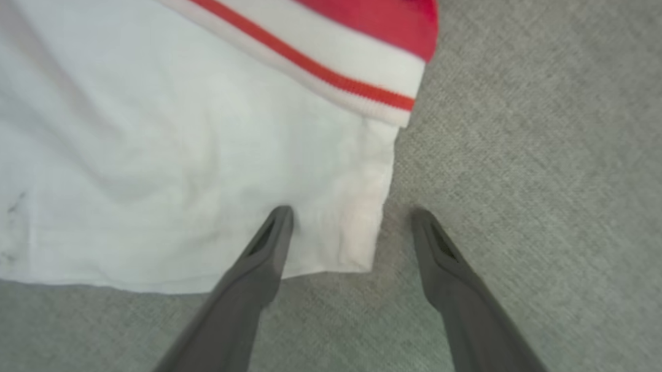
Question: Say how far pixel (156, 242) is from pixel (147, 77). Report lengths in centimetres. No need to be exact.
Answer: 5 centimeters

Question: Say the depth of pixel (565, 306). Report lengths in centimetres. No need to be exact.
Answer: 10 centimeters

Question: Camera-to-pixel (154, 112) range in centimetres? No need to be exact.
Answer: 10 centimeters

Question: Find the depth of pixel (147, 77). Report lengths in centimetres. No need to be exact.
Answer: 9 centimeters

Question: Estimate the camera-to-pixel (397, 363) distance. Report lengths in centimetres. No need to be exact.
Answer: 10 centimeters

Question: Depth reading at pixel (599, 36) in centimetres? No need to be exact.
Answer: 9 centimeters

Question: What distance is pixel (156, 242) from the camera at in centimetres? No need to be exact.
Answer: 10 centimeters

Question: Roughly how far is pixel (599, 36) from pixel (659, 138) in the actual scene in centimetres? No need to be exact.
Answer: 4 centimeters

